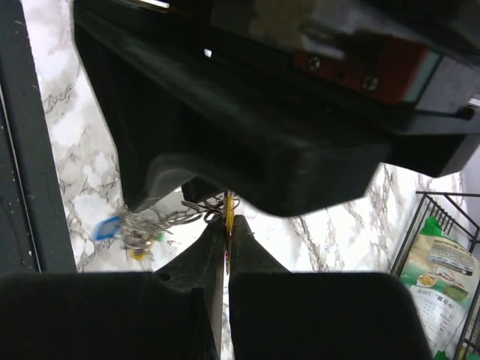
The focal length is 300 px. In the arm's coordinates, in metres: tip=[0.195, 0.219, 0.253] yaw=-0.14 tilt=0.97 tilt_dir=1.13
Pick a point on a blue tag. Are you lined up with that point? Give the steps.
Blue tag: pixel (107, 227)
Where the gripper would land if it went straight down: (161, 204)
Error right in the image ≈ -0.063 m
Error up in the image ≈ -0.026 m
Image right, in the arm's axes = (cos(yaw), sin(yaw)) = (cos(-0.14), sin(-0.14)) = (0.990, -0.140)
Image up, in the arm's axes = (-sin(yaw), cos(yaw)) = (0.140, 0.990)
Move = error right × image right + error up × image up = -0.063 × (0.990, -0.140) + (-0.026) × (0.140, 0.990) = (-0.066, -0.017) m
Goal = tip + move = (0.195, 0.219) + (-0.066, -0.017) = (0.129, 0.202) m
Length of the move = √((-0.066)² + (-0.017)²) = 0.068 m
Lined up (within 0.02 m)? 0.068 ≥ 0.02, so no
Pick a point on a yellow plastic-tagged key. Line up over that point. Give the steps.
Yellow plastic-tagged key: pixel (229, 212)
Where the gripper would land if it went straight down: (161, 204)
Error right in the image ≈ -0.007 m, ignoring height (the point only appears right of the landing spot because of the viewpoint)
Error up in the image ≈ 0.005 m, ignoring height (the point only appears below the landing spot because of the viewpoint)
Image right, in the arm's axes = (cos(yaw), sin(yaw)) = (cos(-0.14), sin(-0.14)) = (0.990, -0.140)
Image up, in the arm's axes = (-sin(yaw), cos(yaw)) = (0.140, 0.990)
Move = error right × image right + error up × image up = -0.007 × (0.990, -0.140) + 0.005 × (0.140, 0.990) = (-0.006, 0.006) m
Goal = tip + move = (0.195, 0.219) + (-0.006, 0.006) = (0.189, 0.225) m
Length of the move = √((-0.006)² + 0.006²) = 0.008 m
Lined up to begin with (within 0.02 m)? 0.008 < 0.02, so yes
